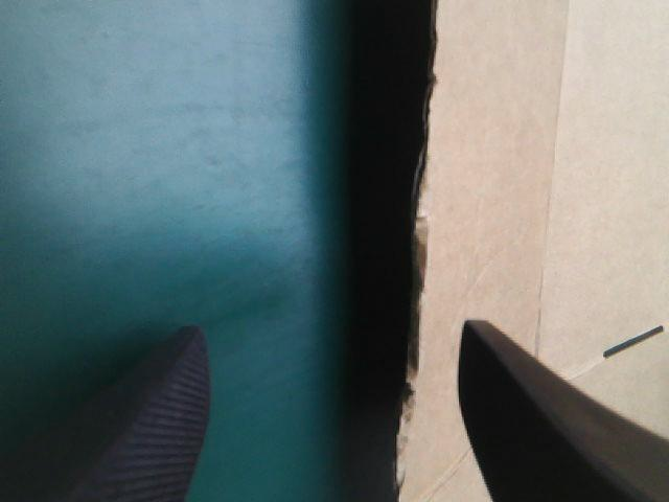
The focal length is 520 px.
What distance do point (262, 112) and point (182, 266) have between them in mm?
44

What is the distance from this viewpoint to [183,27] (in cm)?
11.8

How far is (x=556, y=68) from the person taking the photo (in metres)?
0.20

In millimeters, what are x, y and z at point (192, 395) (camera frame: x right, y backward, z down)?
(-28, -105, 35)

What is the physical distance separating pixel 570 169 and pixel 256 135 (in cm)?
15.0

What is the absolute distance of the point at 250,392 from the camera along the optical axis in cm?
14.7

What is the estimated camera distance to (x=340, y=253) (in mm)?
155

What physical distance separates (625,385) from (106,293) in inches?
11.56

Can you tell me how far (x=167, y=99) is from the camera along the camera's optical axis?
0.12 m

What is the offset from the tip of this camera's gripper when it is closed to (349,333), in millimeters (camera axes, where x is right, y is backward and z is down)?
(5, -43, 3)

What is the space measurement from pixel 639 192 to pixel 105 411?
26.3 cm

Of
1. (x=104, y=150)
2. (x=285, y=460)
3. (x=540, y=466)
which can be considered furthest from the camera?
(x=285, y=460)

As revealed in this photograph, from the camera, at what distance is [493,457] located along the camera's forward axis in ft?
0.33

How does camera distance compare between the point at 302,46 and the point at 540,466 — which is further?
the point at 302,46

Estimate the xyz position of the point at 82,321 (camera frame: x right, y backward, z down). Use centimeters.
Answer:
(-5.6, -11.7, 2.2)

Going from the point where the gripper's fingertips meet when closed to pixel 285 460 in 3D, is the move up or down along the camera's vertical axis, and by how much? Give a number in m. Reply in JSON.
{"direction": "down", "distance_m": 0.041}

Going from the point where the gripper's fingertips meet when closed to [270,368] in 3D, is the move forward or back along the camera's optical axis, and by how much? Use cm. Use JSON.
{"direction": "forward", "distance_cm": 3.0}

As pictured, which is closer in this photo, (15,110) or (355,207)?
(15,110)

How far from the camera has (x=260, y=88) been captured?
0.13 m

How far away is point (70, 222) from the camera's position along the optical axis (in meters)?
0.11

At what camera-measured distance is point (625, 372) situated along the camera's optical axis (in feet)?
0.97

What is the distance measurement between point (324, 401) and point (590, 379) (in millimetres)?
177

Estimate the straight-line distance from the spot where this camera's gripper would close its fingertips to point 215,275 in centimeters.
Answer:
3.9

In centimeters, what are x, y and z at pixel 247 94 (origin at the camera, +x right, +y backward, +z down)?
(-2.1, -13.1, -3.3)

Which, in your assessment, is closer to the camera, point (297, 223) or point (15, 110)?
point (15, 110)

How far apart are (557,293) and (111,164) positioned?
200 mm

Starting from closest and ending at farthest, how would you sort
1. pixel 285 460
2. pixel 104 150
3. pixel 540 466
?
pixel 540 466 → pixel 104 150 → pixel 285 460
